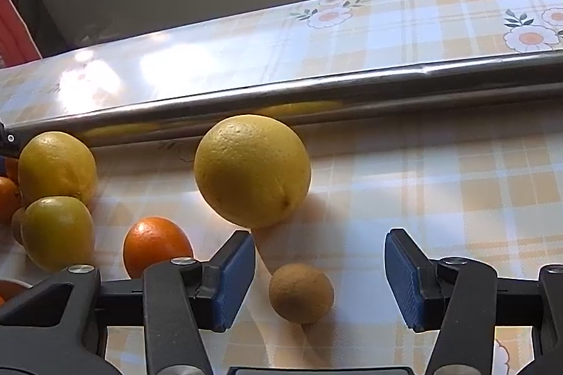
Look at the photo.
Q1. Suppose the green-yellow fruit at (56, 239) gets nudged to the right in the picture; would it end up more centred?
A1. yes

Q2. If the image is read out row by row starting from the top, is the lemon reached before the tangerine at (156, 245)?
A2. yes

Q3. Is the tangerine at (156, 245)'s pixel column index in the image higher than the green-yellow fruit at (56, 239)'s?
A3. yes

